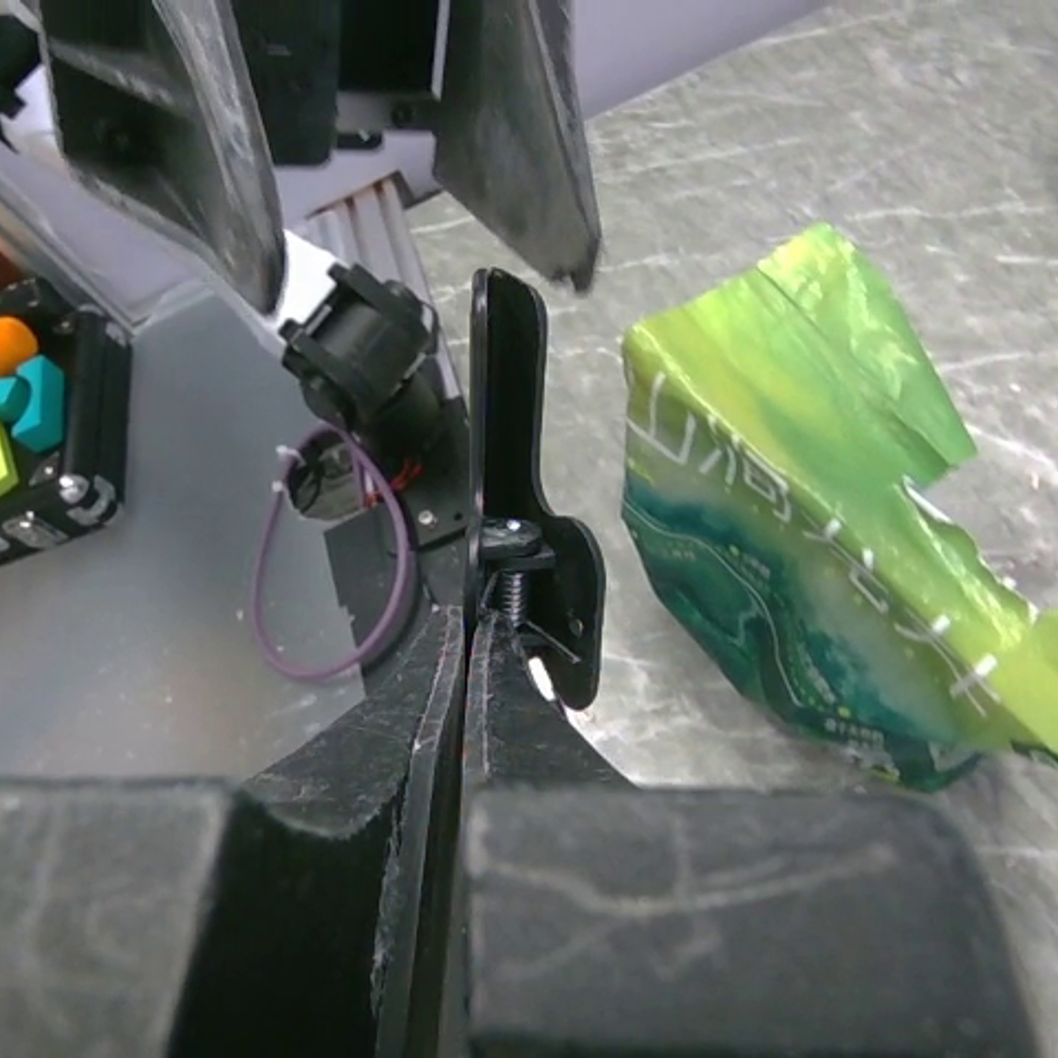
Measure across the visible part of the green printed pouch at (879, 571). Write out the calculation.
Physical span ≈ 21.5 cm
Endpoints: (667, 310), (1028, 755)
Span in pixels = √((1028 - 667)² + (755 - 310)²) = 573 px
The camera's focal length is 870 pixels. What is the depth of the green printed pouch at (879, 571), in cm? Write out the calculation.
Distance from the camera = focal length × physical span / span in pixels = 870 × 21.5 / 573 = 32.6 cm
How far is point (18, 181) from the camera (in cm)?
70.1
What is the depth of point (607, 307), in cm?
65.1
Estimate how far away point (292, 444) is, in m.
0.68
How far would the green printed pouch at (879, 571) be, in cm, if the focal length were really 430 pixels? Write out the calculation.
Distance from the camera = focal length × physical span / span in pixels = 430 × 21.5 / 573 = 16.1 cm
